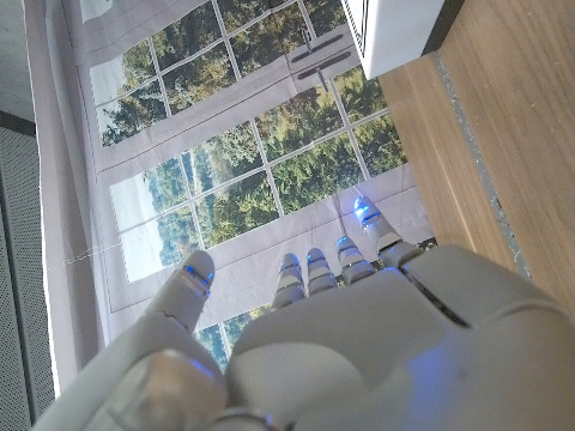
340 mm: is point column 216, row 317 farther than that from the camera? yes
hey which is further back, point column 23, row 377 or point column 133, row 85 point column 23, row 377
Is it more than 1600 mm from the camera to point column 215, row 171? no
For this image, determine the depth of point column 318, row 234. Measure in mm. 557 mm
How far off is point column 215, row 171 from point column 46, row 213 (mm)? 425 mm
Looking at this photo, what's the depth of point column 533, row 277 (mm)? 223 mm
Say the depth of point column 46, row 213. Measure in mm. 709 mm
Measure the straight-line distance from point column 533, row 277 to point column 23, row 377. Measure in mm. 1519 mm
